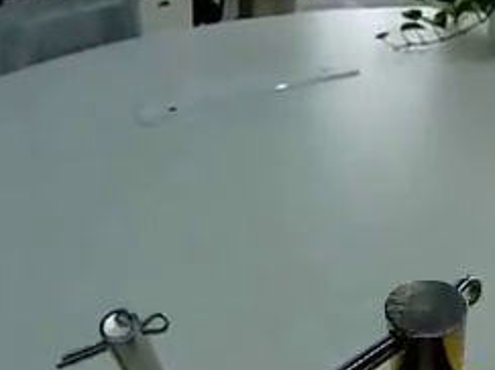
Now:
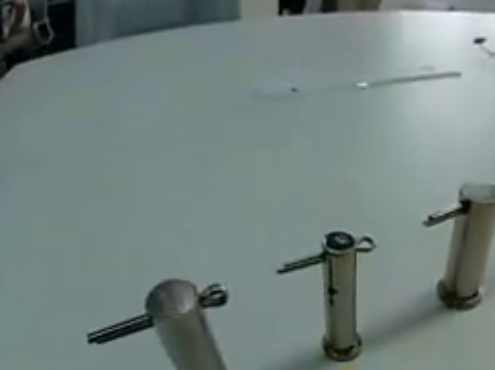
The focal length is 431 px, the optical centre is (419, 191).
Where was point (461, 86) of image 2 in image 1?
[365, 85]
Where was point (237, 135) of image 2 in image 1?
[106, 167]
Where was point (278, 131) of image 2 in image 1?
[148, 157]
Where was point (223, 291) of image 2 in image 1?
out of view
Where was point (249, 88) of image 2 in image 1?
[130, 111]
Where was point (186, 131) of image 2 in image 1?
[58, 167]
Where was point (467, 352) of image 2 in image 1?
out of view
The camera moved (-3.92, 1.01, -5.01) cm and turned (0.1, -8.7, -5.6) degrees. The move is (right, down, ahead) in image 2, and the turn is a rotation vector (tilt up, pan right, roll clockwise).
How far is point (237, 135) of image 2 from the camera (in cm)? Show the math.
In image 1: (106, 167)
Lens distortion: too large to triangulate
Depth ≈ 36.9 cm
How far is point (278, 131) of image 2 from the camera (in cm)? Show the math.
In image 1: (148, 157)
Lens distortion: too large to triangulate
Depth ≈ 38.3 cm
